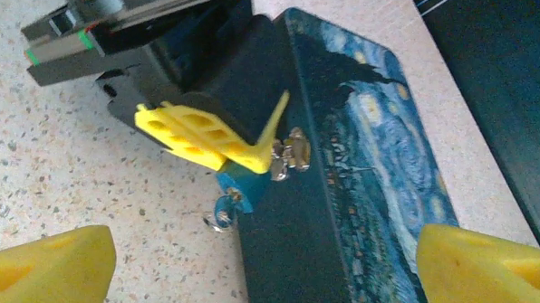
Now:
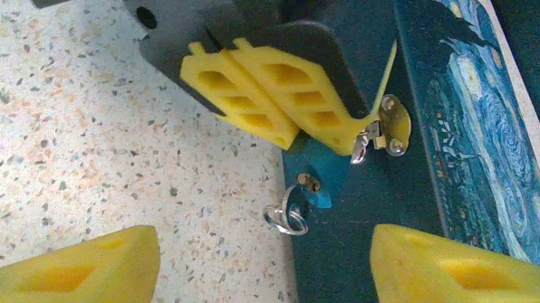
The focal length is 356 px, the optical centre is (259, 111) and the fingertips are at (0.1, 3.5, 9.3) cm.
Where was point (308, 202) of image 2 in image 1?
[235, 208]
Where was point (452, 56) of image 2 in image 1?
[352, 94]
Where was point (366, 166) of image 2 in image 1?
[286, 181]
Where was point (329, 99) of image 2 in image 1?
[230, 134]
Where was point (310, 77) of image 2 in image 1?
[212, 121]
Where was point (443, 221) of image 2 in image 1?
[332, 215]
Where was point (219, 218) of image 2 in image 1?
[180, 231]
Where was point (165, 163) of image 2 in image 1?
[135, 190]
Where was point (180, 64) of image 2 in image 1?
[134, 117]
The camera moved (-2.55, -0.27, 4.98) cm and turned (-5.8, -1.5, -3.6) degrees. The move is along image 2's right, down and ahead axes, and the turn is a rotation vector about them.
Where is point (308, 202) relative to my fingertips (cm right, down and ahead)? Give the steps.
Same point in image 1: (235, 208)
Lens distortion: small
With the camera's turn undone = (235, 208) rotated by (5.8, 1.5, 3.6) degrees = (240, 169)
Shift in x = 240 - 308 = -68 px
Pixels from centre = 240 - 259 = -19 px
Depth = (focal length * move right - pixels from centre * move ahead) / shift = (356 * (-2.55) - (-19) * 4.98) / (-68) = (-907.8 - (-94.62)) / (-68) = -813.18 / (-68) = 12.0 cm
Right of the camera = (x - centre x) * depth / focal length = (308 - 259) * 12.0 / 356 = 1.7 cm
Down from the camera = (y - centre y) * depth / focal length = (202 - 111) * 12.0 / 356 = 3.1 cm
From the fingertips = (right, down, depth) - fingertips = (1.7, 3.1, 12.0) - (0.1, 3.5, 9.3) = (1.6, -0.4, 2.7) cm
If I closed now, would that point be between the fingertips? no
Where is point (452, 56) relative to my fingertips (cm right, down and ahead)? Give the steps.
Same point in image 1: (352, 94)
Lens distortion: small
With the camera's turn undone = (352, 94) rotated by (5.8, 1.5, 3.6) degrees = (365, 64)
Shift in x = 365 - 452 = -87 px
Pixels from centre = 365 - 259 = 106 px
Depth = (focal length * move right - pixels from centre * move ahead) / shift = (356 * (-2.55) - 106 * 4.98) / (-87) = (-907.8 - 527.88) / (-87) = -1435.68 / (-87) = 16.5 cm
Right of the camera = (x - centre x) * depth / focal length = (452 - 259) * 16.5 / 356 = 8.9 cm
Down from the camera = (y - centre y) * depth / focal length = (56 - 111) * 16.5 / 356 = -2.5 cm
From the fingertips = (right, down, depth) - fingertips = (8.9, -2.5, 16.5) - (0.1, 3.5, 9.3) = (8.8, -6.0, 7.2) cm
If I closed now, would that point be between the fingertips? no
